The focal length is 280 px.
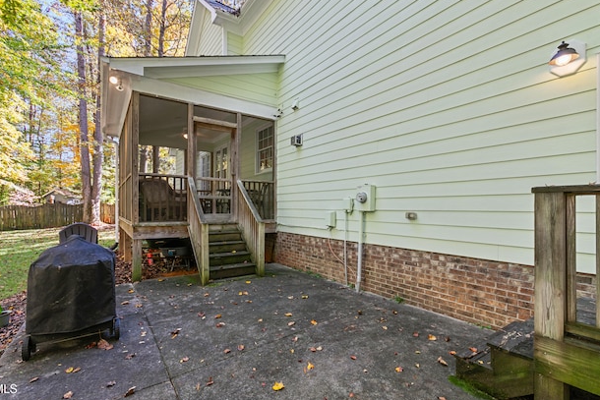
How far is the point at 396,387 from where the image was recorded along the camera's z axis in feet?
7.22

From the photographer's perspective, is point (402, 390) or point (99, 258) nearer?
point (402, 390)

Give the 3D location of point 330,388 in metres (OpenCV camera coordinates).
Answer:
(0.23, 1.46, 2.20)

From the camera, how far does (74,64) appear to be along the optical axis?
15.8 metres

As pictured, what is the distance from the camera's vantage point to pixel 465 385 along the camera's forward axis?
2.20m

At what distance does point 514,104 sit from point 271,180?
5.57 m

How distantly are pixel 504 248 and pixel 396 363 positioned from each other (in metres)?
1.74

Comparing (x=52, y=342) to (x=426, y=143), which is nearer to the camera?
(x=52, y=342)

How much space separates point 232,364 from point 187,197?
4305 millimetres

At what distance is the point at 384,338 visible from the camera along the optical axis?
119 inches

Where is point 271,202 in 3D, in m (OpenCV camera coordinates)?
(-0.72, 0.08, 7.29)

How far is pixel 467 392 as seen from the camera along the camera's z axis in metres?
2.13

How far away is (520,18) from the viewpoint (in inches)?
117

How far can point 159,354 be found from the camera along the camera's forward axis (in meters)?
2.75

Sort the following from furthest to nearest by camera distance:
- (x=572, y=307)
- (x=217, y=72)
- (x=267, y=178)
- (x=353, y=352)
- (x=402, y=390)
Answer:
1. (x=267, y=178)
2. (x=217, y=72)
3. (x=353, y=352)
4. (x=402, y=390)
5. (x=572, y=307)

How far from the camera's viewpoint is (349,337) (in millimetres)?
3056

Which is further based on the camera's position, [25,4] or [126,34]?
[126,34]

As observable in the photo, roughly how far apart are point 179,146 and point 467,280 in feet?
32.0

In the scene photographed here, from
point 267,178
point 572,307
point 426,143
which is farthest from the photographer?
point 267,178

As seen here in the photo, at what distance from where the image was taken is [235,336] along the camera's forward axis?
312cm

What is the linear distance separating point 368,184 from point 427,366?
2.77 metres

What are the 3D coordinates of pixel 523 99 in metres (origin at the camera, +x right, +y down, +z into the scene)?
(2.34, -1.05, 2.95)

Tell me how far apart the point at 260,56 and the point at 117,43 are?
43.0ft
